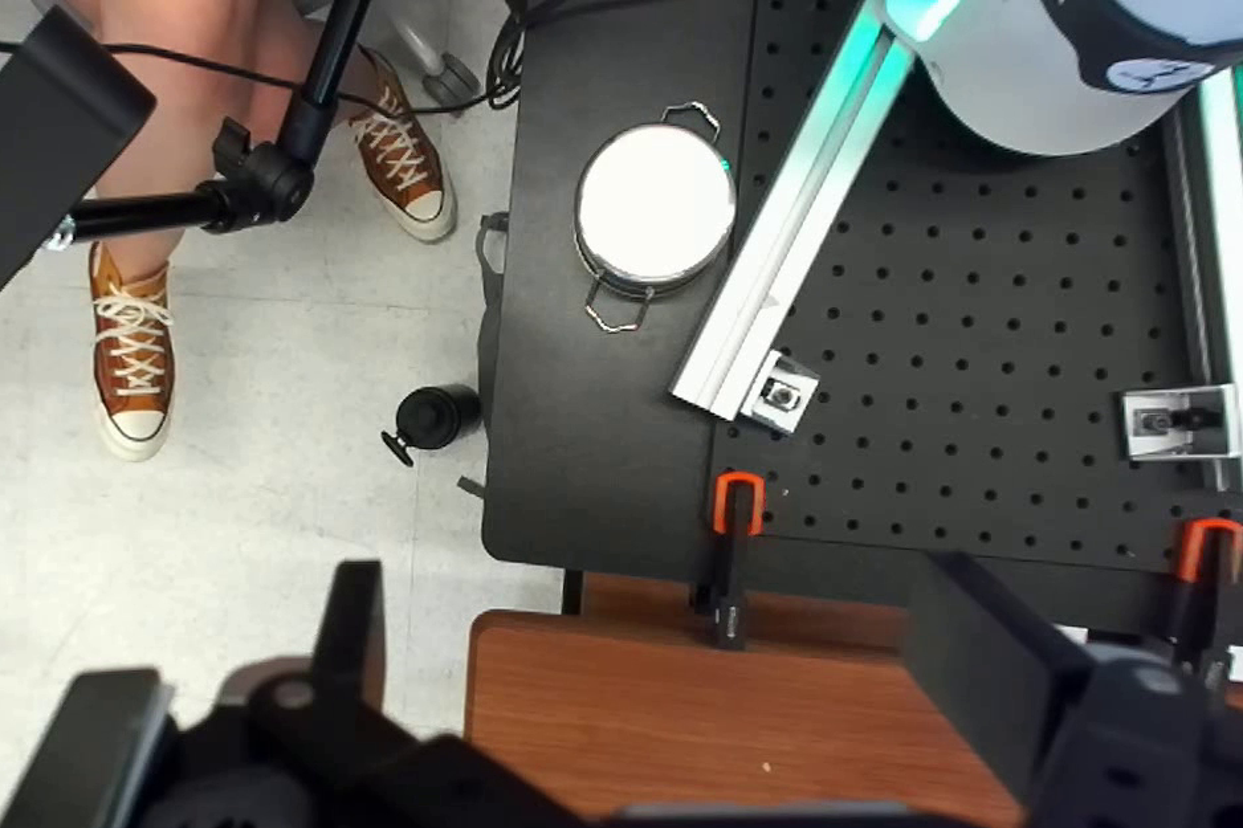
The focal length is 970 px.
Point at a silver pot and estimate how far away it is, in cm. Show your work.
Position in the image: (656, 187)
Edges: (575, 227), (734, 206)
Apparent span = √((734 − 575)² + (227 − 206)²) = 160 px
True span ≈ 8.5 cm
Distance from the camera = focal length × true span / apparent span = 970 × 8.5 / 160 = 51.5 cm
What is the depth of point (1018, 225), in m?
0.57
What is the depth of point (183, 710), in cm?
158.7
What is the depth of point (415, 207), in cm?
139.5
